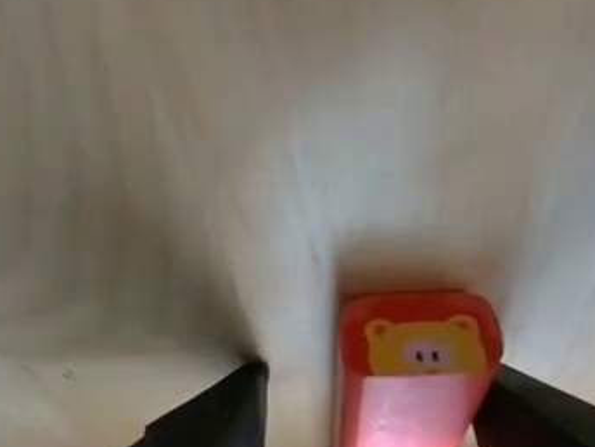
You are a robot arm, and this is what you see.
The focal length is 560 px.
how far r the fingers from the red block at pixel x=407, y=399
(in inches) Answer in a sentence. From the fingertips, the distance to the red block at pixel x=407, y=399 comes to 0.9 inches.
